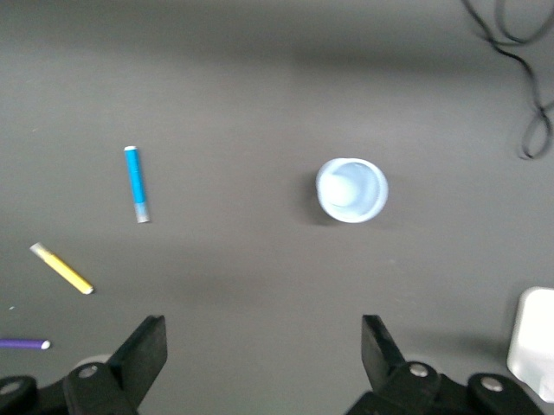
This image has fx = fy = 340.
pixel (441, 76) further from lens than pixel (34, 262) no
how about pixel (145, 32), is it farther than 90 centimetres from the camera no
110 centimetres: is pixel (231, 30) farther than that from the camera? no
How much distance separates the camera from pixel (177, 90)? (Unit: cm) around 56.2 centimetres
